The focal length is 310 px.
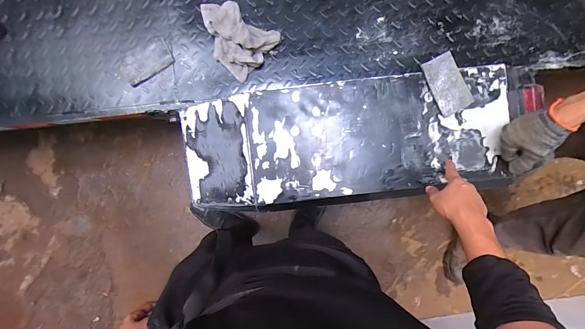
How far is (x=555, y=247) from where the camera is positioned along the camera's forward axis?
2.745ft

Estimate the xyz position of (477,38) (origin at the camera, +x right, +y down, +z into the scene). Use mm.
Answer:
(436, -296, 734)

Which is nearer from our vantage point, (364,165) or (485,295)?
(485,295)

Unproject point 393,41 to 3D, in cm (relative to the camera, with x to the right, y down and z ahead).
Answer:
(23.9, -28.9, 73.7)

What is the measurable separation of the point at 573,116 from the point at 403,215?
2.749ft

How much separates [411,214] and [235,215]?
0.716 meters

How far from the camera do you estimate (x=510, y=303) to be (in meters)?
0.369

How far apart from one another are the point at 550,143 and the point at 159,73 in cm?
79.8

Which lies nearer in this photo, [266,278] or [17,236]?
[266,278]

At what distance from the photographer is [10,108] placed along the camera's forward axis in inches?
29.50

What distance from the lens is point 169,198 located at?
1278 mm

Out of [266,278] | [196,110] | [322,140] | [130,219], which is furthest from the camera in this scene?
[130,219]

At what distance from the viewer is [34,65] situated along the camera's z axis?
0.748 m

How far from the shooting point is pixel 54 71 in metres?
0.734

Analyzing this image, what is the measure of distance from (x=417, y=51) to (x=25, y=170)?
157.8 cm

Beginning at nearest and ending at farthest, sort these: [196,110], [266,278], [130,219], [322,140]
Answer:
[266,278] < [322,140] < [196,110] < [130,219]

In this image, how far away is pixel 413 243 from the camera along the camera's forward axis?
4.243 ft

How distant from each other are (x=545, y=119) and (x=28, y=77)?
1091mm

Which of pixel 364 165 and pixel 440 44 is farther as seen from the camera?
pixel 440 44

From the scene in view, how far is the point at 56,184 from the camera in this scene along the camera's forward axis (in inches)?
52.93

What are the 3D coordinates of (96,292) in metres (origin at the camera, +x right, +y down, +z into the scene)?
(-0.872, 0.568, 1.391)

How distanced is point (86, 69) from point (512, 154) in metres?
0.938

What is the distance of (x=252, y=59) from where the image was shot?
27.80 inches
